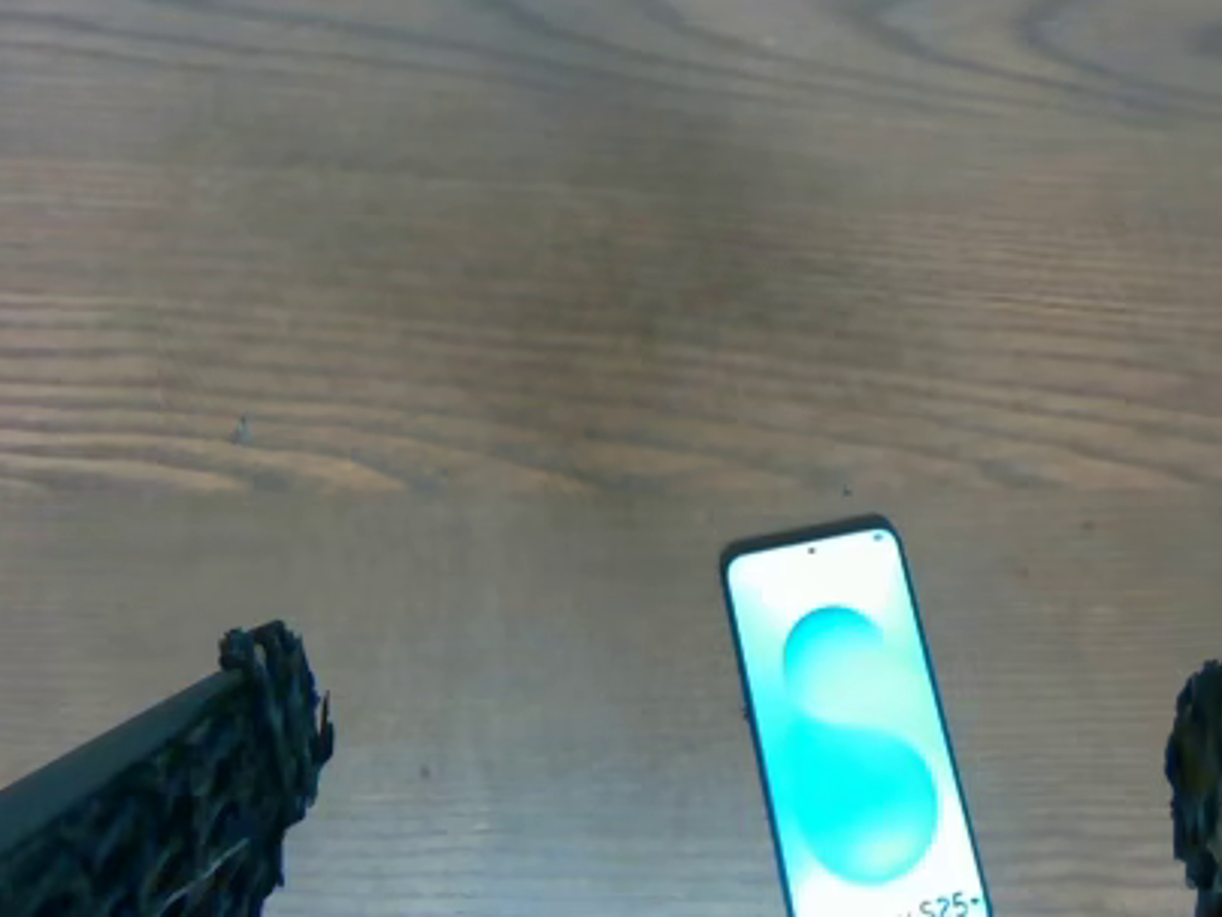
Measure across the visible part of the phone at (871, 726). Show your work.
True size ≈ 7.4 cm
Endpoints: (758, 749), (942, 712)
Apparent size = √((942 − 758)² + (749 − 712)²) = 188 px
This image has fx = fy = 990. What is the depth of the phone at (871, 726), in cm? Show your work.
Distance = focal length × true size ÷ apparent size = 990 × 7.4 ÷ 188 = 39.0 cm
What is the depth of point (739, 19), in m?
0.491
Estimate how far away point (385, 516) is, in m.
0.388
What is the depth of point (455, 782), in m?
0.360
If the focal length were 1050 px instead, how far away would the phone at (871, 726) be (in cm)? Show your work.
Distance = focal length × true size ÷ apparent size = 1050 × 7.4 ÷ 188 = 41.3 cm
